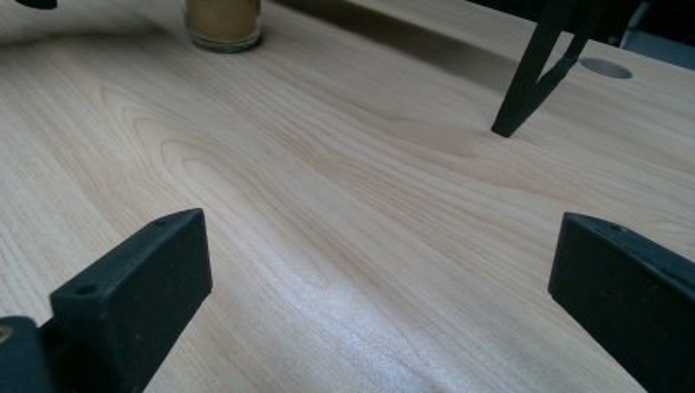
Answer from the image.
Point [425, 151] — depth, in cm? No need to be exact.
16 cm
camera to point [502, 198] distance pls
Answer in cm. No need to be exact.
15 cm
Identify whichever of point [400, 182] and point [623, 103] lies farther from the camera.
Point [623, 103]
